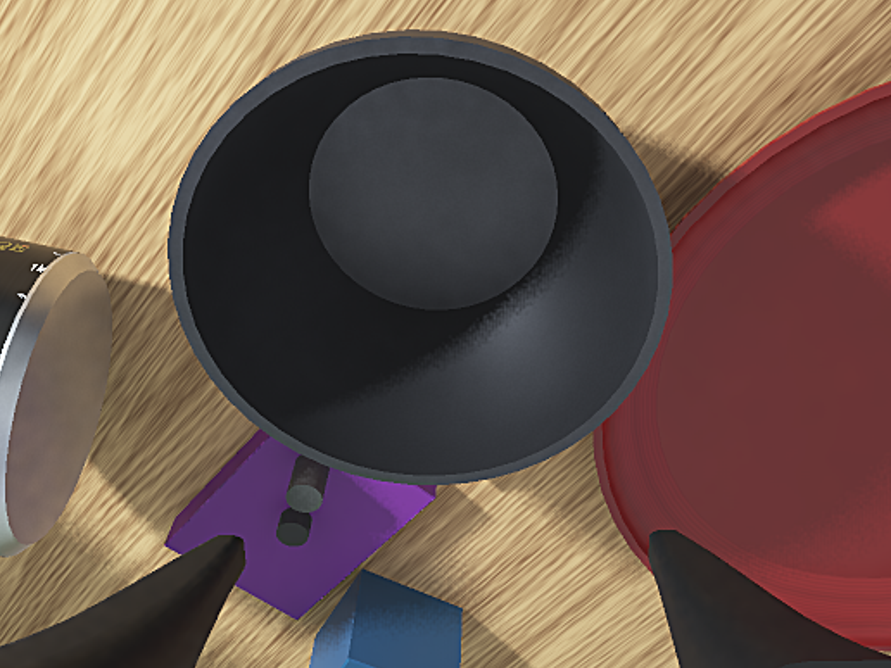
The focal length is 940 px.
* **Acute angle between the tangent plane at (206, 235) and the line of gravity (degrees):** 13
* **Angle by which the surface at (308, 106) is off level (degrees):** 63
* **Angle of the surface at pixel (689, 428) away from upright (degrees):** 90
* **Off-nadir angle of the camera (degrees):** 31
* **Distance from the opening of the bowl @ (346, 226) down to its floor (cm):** 5.4
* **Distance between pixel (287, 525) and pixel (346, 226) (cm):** 10.6
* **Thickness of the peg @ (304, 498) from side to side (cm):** 1.1
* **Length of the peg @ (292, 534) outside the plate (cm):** 0.8
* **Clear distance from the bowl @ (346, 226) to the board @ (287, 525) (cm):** 3.3
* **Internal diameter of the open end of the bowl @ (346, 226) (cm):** 11.1
